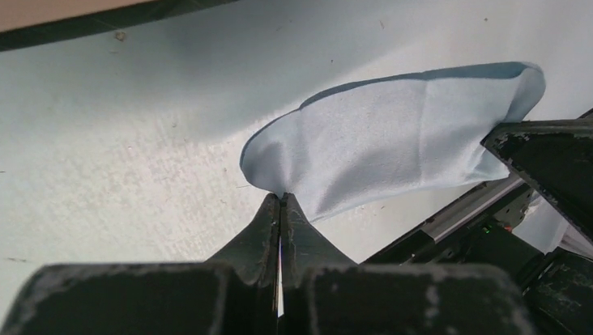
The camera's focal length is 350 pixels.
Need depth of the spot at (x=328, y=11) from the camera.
0.184 meters
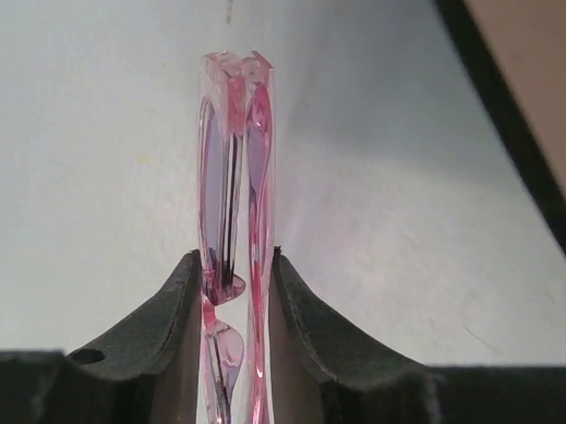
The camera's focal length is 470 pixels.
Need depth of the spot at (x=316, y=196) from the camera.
0.195 meters
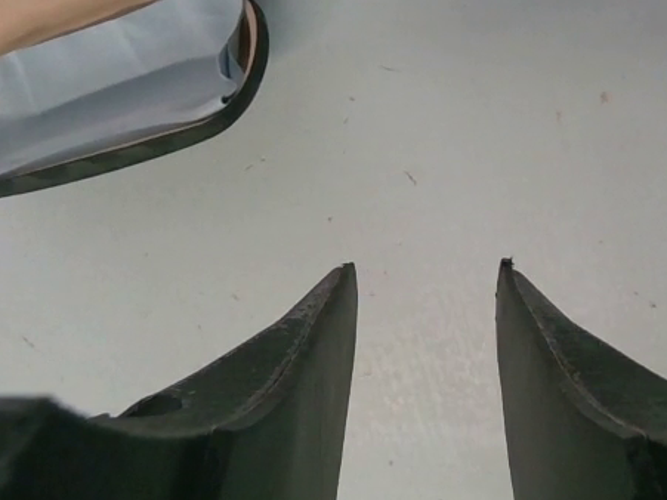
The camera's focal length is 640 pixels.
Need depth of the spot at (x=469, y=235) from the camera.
0.238 meters
